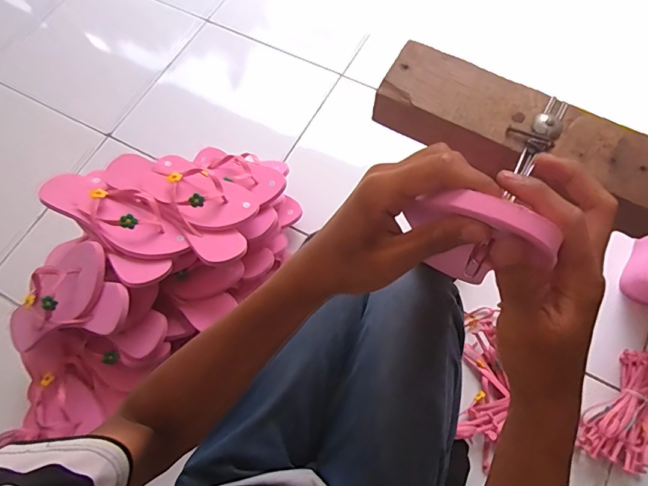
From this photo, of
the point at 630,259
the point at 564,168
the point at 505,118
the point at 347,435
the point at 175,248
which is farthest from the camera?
the point at 630,259

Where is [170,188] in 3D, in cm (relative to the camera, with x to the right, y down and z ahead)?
(-23.5, -8.4, 67.0)

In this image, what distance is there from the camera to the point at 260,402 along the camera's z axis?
488mm

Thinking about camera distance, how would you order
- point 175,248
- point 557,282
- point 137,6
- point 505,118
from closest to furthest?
point 557,282 → point 505,118 → point 175,248 → point 137,6

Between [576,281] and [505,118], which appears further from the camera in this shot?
[505,118]

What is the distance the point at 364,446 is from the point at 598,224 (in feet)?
1.07

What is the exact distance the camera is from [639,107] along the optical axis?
3.394 feet

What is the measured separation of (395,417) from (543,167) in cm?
30.7

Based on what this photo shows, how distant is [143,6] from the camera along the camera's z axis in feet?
4.74

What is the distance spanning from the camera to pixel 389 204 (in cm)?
24.9

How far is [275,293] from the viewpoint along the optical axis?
0.31 meters

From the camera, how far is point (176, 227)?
657mm

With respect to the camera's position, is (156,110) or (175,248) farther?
(156,110)

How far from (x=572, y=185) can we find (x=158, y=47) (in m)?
1.75

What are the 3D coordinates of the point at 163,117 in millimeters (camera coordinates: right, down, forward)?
(-385, -302, 1050)

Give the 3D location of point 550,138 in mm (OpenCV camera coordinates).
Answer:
(153, -70, 286)

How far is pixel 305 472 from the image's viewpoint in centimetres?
48.5

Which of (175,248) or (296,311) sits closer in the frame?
(296,311)

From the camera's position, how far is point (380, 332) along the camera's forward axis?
49.4 centimetres

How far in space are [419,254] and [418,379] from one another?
25.7 cm

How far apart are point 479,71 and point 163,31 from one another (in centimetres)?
161.4

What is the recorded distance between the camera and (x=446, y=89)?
0.31 metres

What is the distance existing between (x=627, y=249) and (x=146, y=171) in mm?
878
